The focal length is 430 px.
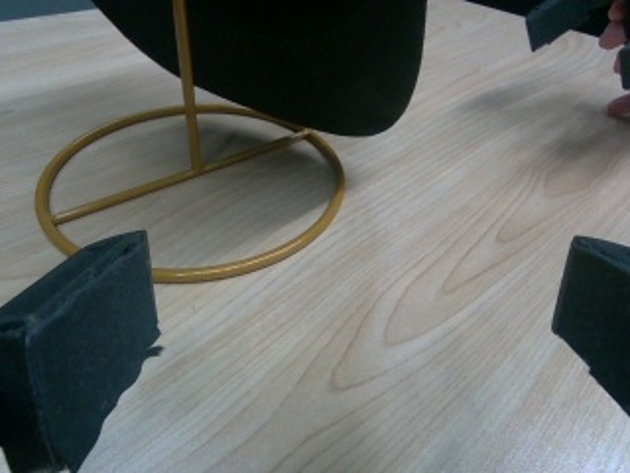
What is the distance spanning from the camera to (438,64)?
393 mm

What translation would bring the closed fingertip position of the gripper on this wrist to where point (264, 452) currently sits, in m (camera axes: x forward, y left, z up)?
(0.016, 0.025, -0.058)

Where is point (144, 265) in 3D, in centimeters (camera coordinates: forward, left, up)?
(8.3, 3.3, -0.6)

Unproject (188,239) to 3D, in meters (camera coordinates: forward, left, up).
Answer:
(0.198, 0.059, -0.001)

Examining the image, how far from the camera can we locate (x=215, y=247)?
7.67 inches

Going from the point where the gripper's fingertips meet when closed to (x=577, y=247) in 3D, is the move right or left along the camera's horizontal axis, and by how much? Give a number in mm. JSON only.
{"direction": "right", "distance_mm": 40}

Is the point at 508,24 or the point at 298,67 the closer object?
the point at 298,67

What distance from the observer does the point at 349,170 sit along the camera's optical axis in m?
0.250

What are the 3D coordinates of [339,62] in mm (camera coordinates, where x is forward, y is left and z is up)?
(166, -10, 68)

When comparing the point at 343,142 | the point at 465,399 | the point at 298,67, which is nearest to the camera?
the point at 465,399

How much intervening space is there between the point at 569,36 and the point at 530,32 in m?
0.284

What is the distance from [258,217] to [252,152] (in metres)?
0.059

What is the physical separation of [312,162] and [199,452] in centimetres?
16.8

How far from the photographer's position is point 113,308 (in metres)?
0.074

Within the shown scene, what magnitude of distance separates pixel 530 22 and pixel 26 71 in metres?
0.369

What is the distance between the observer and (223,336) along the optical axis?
0.160 meters

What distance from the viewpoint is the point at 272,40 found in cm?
17.0

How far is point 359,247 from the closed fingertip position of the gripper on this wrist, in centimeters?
8.9

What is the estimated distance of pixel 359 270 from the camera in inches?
7.47

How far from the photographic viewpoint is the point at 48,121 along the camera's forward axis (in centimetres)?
27.3

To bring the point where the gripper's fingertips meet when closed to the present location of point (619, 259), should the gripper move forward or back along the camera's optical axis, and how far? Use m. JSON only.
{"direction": "back", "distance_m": 0.041}

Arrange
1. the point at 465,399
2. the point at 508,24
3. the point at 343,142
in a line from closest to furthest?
the point at 465,399 → the point at 343,142 → the point at 508,24

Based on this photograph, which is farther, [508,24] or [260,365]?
[508,24]

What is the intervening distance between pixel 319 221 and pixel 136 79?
21.8 cm

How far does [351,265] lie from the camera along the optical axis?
0.192 metres

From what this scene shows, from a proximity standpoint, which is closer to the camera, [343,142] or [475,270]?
[475,270]

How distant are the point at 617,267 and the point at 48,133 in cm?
29.6
